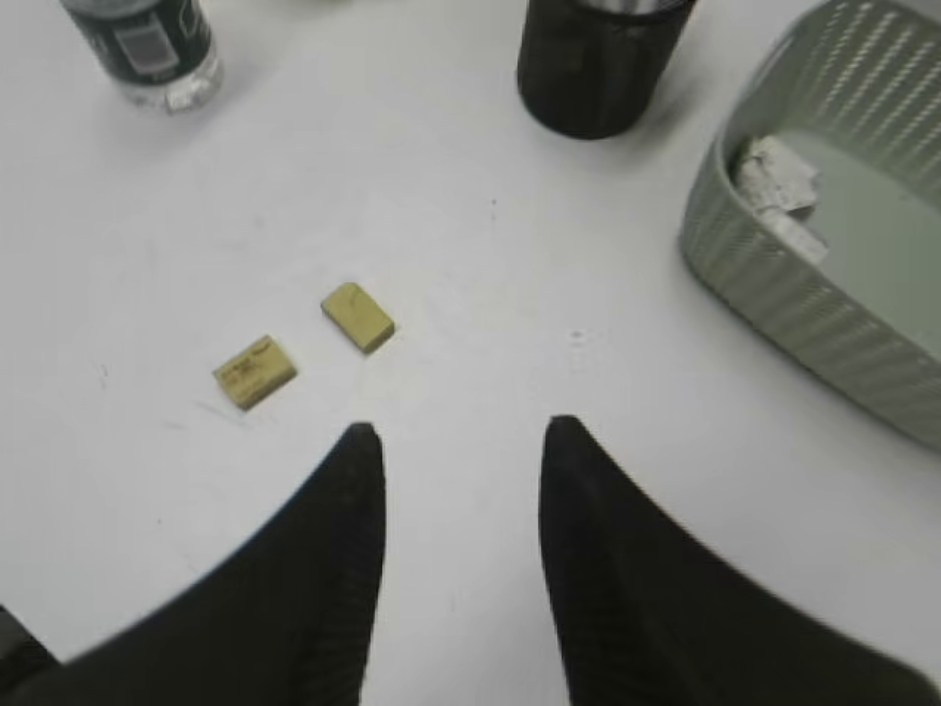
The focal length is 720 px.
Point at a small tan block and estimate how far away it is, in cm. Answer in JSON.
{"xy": [259, 368], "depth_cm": 33.9}
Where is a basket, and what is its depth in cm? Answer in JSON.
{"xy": [847, 88], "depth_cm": 39.0}
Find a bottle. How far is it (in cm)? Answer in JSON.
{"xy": [155, 44], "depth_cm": 34.8}
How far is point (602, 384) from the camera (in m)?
0.356
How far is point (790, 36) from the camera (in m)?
0.348
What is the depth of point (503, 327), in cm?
36.3
